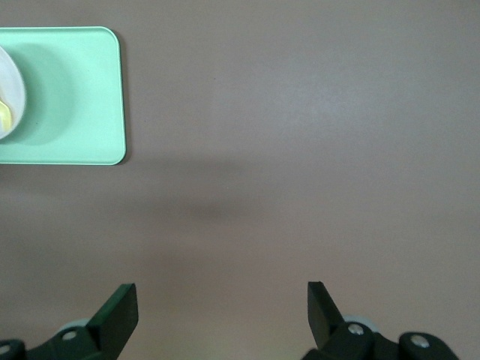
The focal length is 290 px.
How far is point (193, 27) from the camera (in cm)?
54.3
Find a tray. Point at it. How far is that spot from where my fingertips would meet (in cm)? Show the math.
Where the fingertips would meet: pixel (222, 286), depth ≈ 16.4 cm
Tray: pixel (72, 124), depth ≈ 59.1 cm
Ahead = object depth - fingertip depth = 59.1 - 16.4 = 42.7 cm
Right of the fingertips ≈ -33.7 cm
Down from the fingertips ≈ -17.7 cm
Total distance = √(ahead² + right² + down²) = √(42.7² + (-33.7)² + (-17.7)²) = 57.2 cm
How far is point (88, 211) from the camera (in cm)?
62.7
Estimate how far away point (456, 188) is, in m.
0.561
